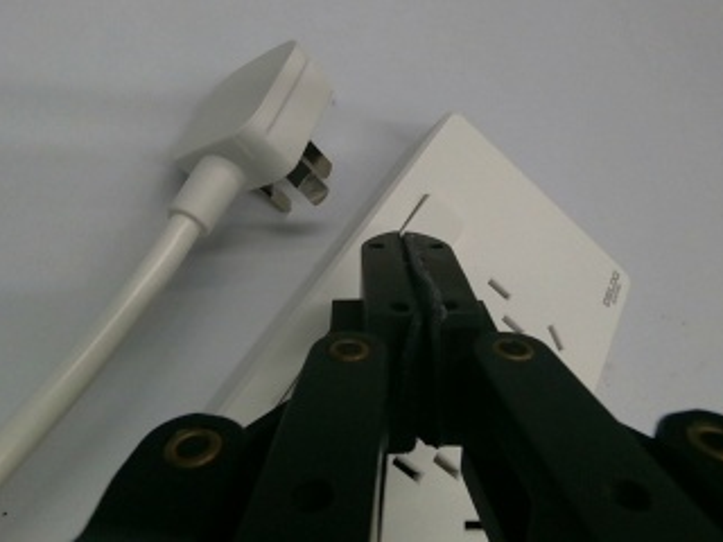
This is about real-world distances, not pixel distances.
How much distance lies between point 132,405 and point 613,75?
25.4cm

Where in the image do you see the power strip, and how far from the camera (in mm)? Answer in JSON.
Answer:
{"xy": [520, 281], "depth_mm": 142}

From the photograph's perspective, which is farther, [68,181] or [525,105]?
[525,105]

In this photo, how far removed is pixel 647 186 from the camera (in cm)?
22.5

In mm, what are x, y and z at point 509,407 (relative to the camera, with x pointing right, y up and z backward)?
(19, -17, -62)

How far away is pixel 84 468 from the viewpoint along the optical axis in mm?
109

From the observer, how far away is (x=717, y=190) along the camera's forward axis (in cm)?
24.9

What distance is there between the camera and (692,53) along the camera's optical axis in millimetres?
284

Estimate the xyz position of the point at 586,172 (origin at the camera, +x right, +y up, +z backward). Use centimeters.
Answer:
(9.7, 4.2, -21.0)

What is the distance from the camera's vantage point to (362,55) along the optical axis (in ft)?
0.58

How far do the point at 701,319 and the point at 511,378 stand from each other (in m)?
0.19

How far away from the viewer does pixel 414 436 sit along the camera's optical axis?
83mm

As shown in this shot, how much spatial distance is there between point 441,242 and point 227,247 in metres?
0.07

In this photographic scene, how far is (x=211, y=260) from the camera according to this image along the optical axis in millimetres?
134

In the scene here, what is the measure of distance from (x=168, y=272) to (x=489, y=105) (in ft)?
0.48

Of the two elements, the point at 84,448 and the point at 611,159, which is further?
the point at 611,159

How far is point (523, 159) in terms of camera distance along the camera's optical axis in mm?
195

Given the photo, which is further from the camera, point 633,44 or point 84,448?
point 633,44
